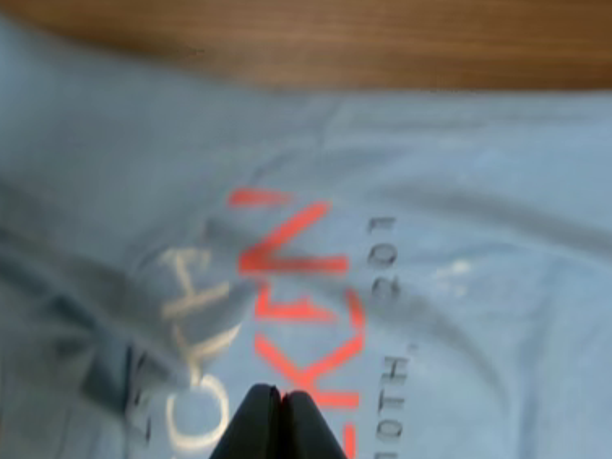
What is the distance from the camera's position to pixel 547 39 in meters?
0.264

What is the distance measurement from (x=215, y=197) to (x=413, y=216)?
0.097 metres

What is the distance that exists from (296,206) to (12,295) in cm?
13.1

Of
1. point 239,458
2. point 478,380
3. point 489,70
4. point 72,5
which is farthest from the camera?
point 478,380

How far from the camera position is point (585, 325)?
301mm

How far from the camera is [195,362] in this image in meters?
0.248

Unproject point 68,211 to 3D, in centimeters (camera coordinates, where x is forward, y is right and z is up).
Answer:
(22.2, -10.2, 0.8)

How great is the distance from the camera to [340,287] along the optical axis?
260mm

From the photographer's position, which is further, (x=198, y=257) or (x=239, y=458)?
(x=198, y=257)

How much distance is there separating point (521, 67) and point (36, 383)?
274 millimetres

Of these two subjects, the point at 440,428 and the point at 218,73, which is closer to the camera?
the point at 218,73

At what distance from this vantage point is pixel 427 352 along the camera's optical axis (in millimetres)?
279

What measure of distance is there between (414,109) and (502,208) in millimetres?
71

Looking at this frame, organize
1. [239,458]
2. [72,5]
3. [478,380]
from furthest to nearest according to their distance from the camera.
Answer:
[478,380] → [72,5] → [239,458]

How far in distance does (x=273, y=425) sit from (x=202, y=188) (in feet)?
0.547

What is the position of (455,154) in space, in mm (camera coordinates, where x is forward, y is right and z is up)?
(262, 73, 37)

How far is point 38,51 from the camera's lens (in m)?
0.207

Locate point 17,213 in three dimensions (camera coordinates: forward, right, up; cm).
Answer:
(21.7, -12.2, 0.7)

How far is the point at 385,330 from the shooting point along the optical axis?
0.270 metres

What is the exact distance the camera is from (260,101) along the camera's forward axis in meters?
0.234

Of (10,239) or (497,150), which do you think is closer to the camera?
(10,239)

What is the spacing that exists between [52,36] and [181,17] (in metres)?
0.052

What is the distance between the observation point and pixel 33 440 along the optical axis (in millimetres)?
236
